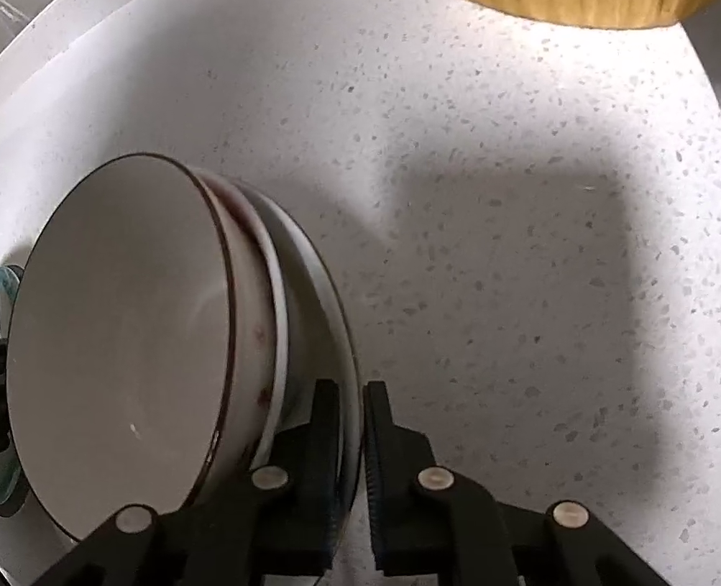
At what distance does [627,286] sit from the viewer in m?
0.13

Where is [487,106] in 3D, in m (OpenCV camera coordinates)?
(0.054, -0.078, 0.166)

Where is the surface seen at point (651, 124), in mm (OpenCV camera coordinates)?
(118, -66, 138)

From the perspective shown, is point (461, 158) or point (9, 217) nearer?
point (461, 158)

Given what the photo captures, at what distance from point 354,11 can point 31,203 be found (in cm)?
31.5

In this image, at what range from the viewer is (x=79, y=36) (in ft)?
1.20

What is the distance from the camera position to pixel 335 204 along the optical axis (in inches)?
7.17

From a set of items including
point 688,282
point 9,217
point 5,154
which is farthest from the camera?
point 5,154

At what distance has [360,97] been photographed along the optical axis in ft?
0.63

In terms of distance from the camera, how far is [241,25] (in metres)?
0.24

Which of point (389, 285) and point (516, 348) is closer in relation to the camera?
point (516, 348)

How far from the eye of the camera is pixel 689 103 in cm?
13.2

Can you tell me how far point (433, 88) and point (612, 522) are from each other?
187mm

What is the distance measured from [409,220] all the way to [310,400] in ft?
0.29

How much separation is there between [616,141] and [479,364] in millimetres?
102

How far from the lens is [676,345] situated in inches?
4.73

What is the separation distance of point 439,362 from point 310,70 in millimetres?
161

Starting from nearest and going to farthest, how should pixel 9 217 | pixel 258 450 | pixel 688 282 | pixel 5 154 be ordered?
pixel 258 450
pixel 688 282
pixel 9 217
pixel 5 154

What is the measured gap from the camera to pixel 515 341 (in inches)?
5.63

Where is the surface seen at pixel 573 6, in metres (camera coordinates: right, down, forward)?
(0.095, -0.124, 0.144)

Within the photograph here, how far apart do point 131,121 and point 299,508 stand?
29.1 centimetres

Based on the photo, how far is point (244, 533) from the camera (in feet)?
0.20

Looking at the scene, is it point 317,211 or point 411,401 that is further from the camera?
point 317,211
